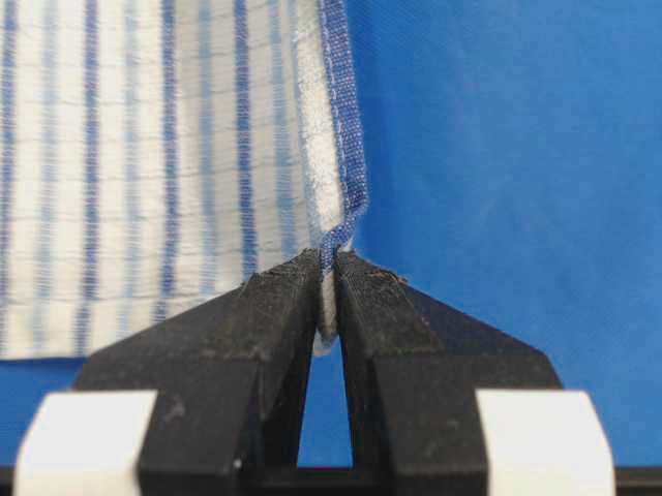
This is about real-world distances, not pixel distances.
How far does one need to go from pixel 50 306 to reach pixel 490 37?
167mm

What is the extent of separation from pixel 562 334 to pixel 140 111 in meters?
0.150

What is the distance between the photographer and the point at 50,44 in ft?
0.684

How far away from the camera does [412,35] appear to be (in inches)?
8.69

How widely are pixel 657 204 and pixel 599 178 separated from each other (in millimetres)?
21

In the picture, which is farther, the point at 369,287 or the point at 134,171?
the point at 134,171

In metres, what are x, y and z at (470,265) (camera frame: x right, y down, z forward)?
(0.047, 0.007, 0.207)

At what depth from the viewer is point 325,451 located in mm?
193

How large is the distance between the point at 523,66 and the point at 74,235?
15.6 centimetres

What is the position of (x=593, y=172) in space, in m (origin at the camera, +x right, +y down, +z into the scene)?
(0.091, -0.024, 0.217)

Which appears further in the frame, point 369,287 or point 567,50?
point 567,50

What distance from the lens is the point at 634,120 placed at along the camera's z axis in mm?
222

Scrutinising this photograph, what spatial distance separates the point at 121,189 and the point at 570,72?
0.154 m

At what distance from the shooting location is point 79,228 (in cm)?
19.8

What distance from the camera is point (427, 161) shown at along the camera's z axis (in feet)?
0.697

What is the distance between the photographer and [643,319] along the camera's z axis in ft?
0.684

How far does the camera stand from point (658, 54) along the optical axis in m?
0.228

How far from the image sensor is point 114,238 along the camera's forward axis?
0.650 ft

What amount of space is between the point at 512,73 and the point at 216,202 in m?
0.108

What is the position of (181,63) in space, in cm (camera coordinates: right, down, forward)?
(-4.4, -5.8, 21.1)
